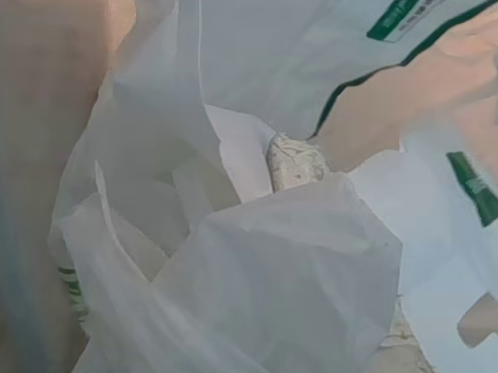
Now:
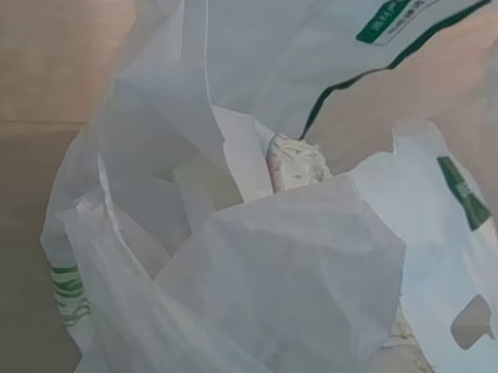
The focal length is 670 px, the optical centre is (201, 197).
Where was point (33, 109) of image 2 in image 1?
out of view
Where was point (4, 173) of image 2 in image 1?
out of view
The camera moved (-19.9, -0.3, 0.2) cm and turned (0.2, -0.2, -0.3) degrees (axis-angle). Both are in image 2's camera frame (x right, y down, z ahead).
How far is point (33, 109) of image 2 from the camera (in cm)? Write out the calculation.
Match in image 1: out of view, so can't triangulate
Estimated depth ≈ 136.4 cm
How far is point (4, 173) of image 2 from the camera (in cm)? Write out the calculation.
Match in image 1: out of view, so can't triangulate
Estimated depth ≈ 121.4 cm
